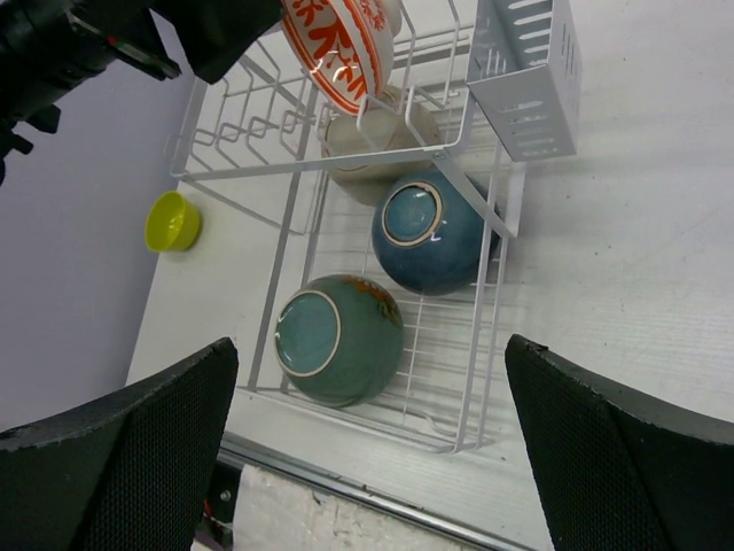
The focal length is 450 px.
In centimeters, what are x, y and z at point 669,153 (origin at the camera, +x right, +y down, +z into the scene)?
(29.0, -12.8, 44.2)

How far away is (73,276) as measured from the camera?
78.1 centimetres

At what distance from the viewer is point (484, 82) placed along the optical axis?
27.6cm

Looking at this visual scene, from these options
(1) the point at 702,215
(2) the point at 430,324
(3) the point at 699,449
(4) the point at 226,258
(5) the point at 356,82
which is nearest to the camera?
(3) the point at 699,449

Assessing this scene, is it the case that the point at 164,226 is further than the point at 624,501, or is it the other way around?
the point at 164,226

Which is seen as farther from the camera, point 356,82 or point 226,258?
point 226,258

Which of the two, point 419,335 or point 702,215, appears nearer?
point 702,215

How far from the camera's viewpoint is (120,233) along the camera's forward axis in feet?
2.757

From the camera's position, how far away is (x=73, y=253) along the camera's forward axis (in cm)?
77.8

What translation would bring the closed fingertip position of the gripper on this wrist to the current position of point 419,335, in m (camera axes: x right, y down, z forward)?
(0.052, 0.045, 0.385)

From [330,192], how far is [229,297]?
0.239 m

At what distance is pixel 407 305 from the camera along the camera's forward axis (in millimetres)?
552

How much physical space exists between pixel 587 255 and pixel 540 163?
4.74 inches

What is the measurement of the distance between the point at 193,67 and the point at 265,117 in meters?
0.485

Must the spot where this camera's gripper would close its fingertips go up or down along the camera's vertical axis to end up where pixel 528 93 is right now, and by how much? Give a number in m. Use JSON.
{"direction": "up", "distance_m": 0.137}

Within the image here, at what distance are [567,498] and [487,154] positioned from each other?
48.0 centimetres

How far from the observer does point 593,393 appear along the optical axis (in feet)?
0.313

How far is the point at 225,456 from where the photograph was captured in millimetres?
634

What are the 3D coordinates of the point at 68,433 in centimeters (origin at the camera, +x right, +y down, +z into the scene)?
(-5.2, 2.5, 7.5)

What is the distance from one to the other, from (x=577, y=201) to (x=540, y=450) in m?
0.416

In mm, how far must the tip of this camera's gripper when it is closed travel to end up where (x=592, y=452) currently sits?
75

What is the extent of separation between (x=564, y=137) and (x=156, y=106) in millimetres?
828

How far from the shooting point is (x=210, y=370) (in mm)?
126

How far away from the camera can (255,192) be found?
2.475ft

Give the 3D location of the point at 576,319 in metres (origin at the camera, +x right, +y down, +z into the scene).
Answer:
(0.201, 0.037, 0.452)

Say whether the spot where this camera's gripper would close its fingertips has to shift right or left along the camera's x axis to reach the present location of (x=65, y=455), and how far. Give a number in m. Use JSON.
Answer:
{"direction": "left", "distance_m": 0.046}

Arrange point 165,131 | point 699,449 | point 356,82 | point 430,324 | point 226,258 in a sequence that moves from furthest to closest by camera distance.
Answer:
point 165,131 → point 226,258 → point 430,324 → point 356,82 → point 699,449
